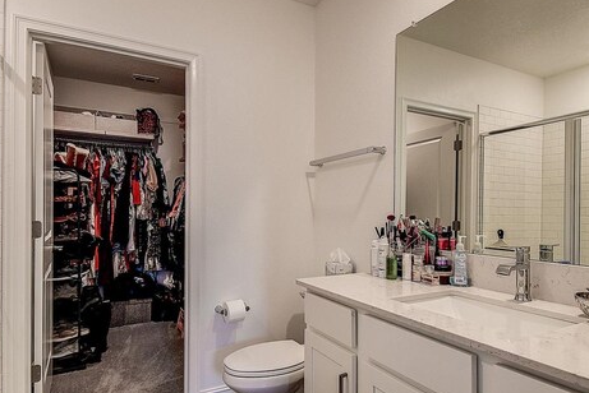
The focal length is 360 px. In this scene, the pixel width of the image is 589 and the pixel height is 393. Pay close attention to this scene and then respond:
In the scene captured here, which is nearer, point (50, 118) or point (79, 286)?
point (50, 118)

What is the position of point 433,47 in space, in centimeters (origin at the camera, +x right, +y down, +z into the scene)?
(67, -71, 177)

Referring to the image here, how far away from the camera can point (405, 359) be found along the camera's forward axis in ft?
3.56

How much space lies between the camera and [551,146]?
1322 millimetres

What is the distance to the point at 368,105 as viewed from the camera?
2098 mm

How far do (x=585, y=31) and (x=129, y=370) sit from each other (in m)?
3.17

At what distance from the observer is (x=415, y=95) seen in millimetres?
1837

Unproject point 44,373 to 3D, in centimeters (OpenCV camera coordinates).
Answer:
(-138, 98, 195)

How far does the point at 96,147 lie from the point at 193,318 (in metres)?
2.40

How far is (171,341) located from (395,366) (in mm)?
2612

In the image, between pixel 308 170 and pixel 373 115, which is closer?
pixel 373 115

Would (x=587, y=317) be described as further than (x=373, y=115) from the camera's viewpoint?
No

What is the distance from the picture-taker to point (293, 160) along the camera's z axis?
8.18 ft

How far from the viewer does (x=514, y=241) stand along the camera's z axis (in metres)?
1.43

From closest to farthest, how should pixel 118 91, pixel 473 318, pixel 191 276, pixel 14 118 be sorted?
pixel 473 318 → pixel 14 118 → pixel 191 276 → pixel 118 91

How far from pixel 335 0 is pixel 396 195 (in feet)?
4.57

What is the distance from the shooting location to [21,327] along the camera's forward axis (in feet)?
5.63

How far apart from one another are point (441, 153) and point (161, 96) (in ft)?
10.6

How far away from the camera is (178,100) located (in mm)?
4068

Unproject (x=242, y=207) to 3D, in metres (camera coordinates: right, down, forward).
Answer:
(-0.33, 0.07, 2.29)

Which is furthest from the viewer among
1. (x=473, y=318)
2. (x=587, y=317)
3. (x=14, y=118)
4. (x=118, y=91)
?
(x=118, y=91)

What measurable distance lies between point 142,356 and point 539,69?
124 inches

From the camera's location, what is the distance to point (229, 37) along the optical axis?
2.32 metres
